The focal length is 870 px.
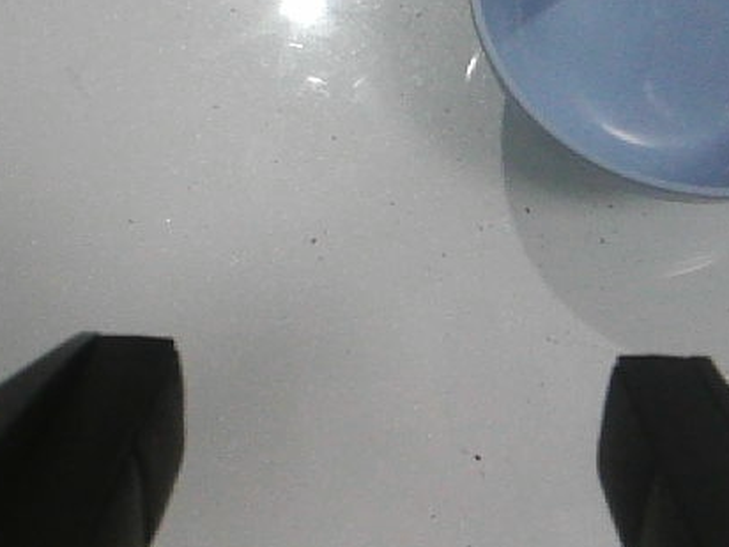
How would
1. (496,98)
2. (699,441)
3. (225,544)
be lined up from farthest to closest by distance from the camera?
(496,98), (225,544), (699,441)

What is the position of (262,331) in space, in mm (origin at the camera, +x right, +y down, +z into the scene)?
(-33, 19, 285)

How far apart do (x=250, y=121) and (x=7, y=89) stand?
0.088 metres

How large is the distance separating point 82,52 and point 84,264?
78 millimetres

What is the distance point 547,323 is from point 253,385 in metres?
0.096

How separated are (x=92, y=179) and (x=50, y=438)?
0.221 meters

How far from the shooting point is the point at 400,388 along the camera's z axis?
0.277 meters

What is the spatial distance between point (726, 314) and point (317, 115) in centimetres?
14.9

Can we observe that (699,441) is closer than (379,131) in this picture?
Yes

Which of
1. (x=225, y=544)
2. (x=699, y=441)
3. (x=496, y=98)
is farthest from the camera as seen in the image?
(x=496, y=98)

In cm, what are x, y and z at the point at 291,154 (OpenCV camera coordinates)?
(-2.5, -4.1, 29.6)

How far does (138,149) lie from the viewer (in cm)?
30.2

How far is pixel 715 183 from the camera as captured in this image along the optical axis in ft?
0.826

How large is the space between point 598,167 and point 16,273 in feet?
0.632

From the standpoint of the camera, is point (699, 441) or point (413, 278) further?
point (413, 278)

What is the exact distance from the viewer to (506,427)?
271 mm

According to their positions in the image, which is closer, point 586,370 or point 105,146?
point 586,370

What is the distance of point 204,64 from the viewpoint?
306 mm

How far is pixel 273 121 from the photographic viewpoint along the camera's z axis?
299 millimetres

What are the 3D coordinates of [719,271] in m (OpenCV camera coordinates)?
(0.114, -0.001, 0.276)

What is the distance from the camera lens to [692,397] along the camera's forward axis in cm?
10.0

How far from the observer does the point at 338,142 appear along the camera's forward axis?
296 millimetres

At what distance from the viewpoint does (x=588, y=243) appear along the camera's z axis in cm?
28.1
